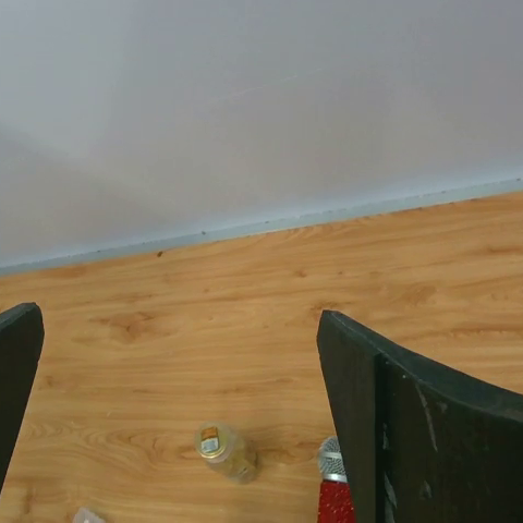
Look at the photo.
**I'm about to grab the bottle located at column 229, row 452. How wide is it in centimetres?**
4.4

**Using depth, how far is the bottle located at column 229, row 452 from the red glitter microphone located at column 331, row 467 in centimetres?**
10.6

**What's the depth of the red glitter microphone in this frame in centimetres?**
47.9

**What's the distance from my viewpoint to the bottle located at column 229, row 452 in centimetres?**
48.8

